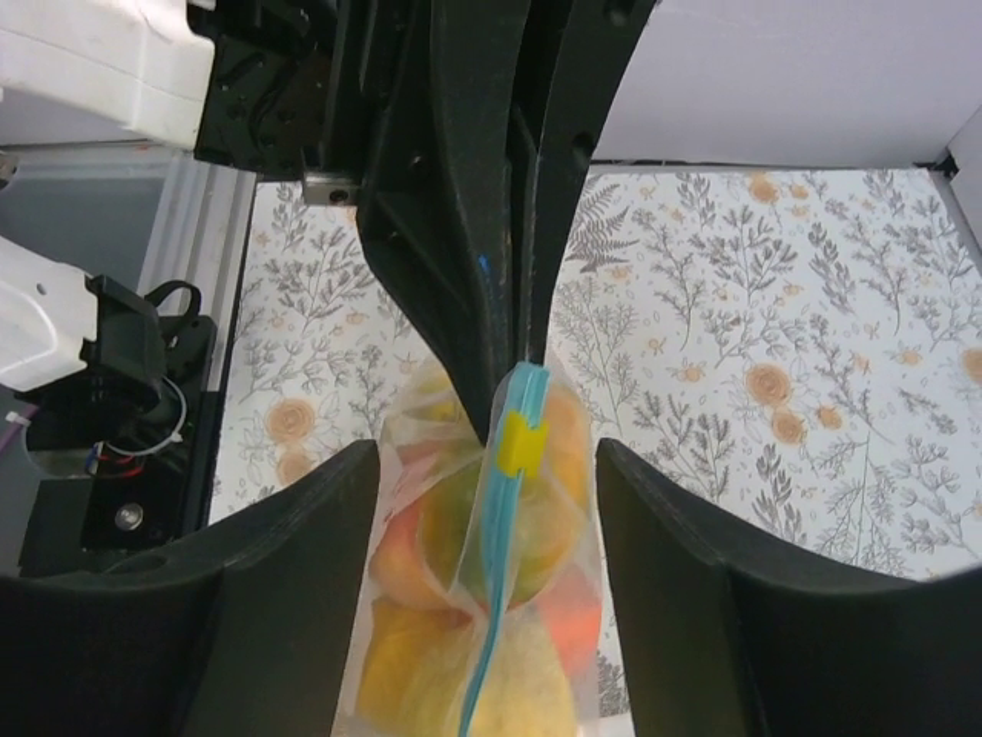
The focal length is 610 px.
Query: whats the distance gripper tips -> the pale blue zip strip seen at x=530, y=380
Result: About 2.2 centimetres
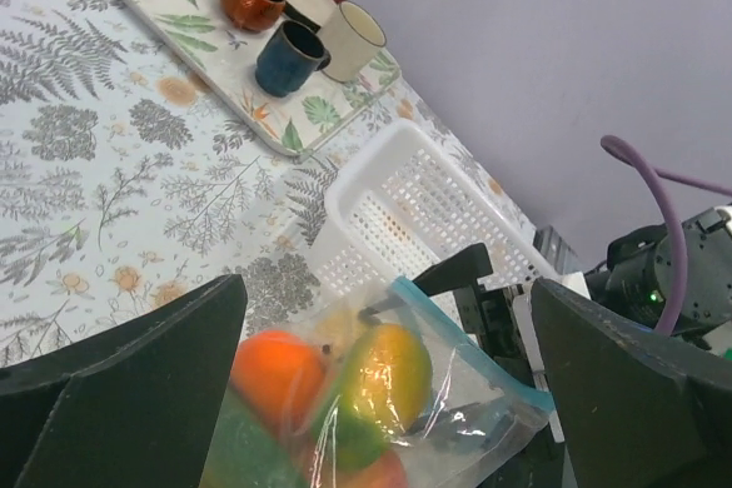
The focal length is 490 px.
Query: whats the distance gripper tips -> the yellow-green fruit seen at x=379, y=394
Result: About 17.0 centimetres
